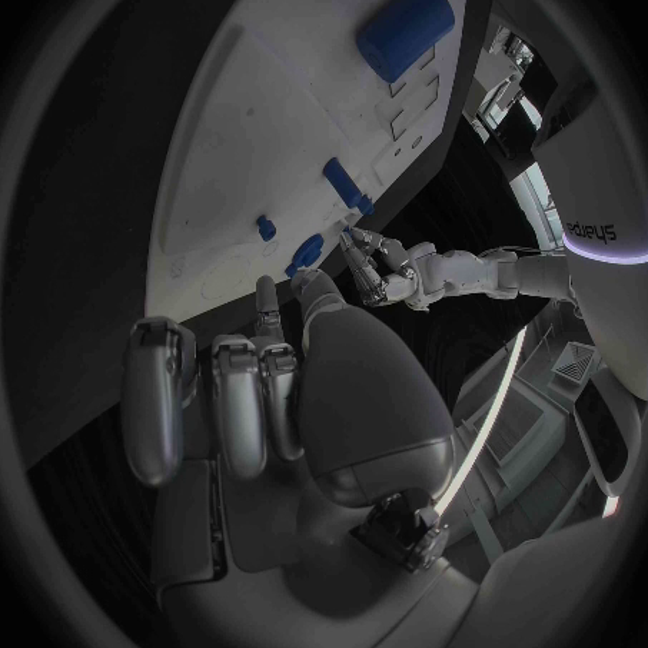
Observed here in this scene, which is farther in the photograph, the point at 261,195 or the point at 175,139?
the point at 261,195

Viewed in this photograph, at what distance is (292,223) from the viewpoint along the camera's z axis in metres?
0.19

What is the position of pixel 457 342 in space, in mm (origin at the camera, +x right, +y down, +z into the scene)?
(1004, 118, 1261)

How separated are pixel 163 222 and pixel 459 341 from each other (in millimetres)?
1642

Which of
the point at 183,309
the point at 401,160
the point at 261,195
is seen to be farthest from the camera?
the point at 401,160

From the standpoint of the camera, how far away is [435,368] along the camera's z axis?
1.23 m

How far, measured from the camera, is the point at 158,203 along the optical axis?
0.08 meters

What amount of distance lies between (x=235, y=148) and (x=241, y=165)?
0.44 inches

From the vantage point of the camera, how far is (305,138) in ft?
0.34

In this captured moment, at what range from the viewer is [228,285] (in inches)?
8.05

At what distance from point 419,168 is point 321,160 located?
1.341 feet

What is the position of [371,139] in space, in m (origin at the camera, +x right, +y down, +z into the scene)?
(0.054, -0.162, 0.172)

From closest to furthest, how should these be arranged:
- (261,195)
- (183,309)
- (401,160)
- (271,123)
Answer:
(271,123), (261,195), (183,309), (401,160)

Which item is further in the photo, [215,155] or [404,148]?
[404,148]

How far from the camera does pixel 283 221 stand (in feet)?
0.56

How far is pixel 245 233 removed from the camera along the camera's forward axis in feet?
0.45

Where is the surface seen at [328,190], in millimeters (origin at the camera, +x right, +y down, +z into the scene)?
(5, -113, 186)

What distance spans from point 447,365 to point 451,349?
0.10 meters

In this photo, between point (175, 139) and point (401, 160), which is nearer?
point (175, 139)

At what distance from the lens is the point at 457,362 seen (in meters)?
1.29

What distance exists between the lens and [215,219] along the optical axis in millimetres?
102

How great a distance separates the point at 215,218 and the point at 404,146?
0.27 meters

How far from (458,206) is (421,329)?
810 mm
